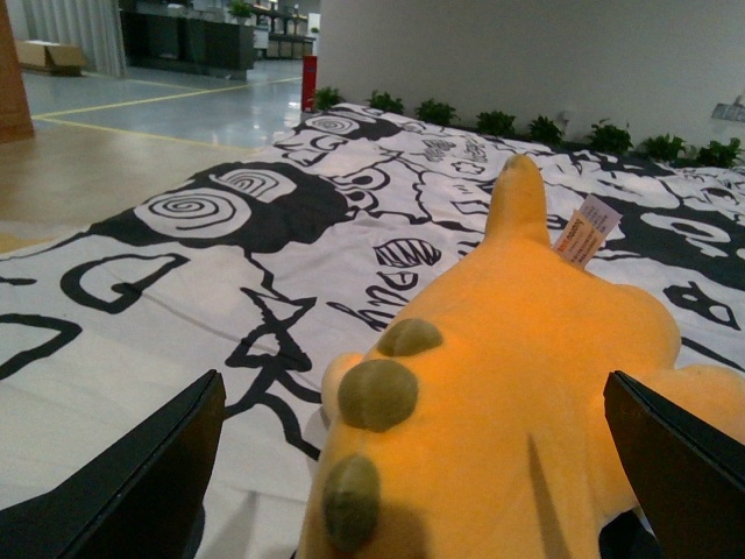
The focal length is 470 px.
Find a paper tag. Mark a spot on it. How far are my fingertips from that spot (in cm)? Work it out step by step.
Where the fingertips would meet: at (408, 388), depth: about 10.0 cm
Paper tag: at (584, 228), depth: about 24.3 cm
Ahead = object depth - fingertip depth = 24.3 - 10.0 = 14.3 cm
Right of the fingertips: about 10.4 cm
Down from the fingertips: about -5.2 cm
Total distance = sqrt(ahead^2 + right^2 + down^2) = sqrt(14.3^2 + 10.4^2 + (-5.2)^2) = 18.4 cm
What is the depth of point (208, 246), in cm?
44.0
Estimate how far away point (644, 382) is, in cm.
16.4
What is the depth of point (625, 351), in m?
0.180
